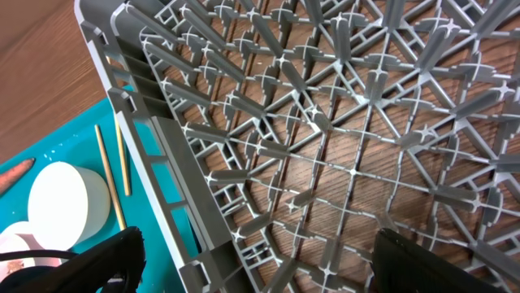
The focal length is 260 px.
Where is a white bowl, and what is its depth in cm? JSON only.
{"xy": [69, 198], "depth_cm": 34.8}
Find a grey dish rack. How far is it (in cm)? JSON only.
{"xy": [138, 31], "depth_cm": 35.9}
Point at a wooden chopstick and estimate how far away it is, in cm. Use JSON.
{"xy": [112, 190], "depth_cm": 37.6}
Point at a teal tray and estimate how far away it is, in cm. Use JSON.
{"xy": [69, 146], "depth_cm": 42.7}
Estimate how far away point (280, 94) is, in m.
0.300
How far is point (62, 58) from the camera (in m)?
0.455
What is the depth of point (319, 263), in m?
0.266
